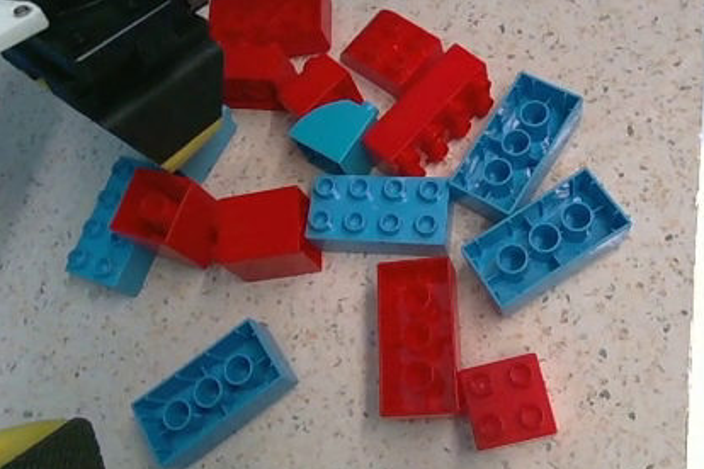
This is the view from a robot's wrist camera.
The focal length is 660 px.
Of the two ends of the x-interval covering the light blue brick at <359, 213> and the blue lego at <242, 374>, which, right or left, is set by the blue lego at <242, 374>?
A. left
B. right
A
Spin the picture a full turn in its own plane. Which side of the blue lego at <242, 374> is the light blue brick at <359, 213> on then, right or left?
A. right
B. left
A
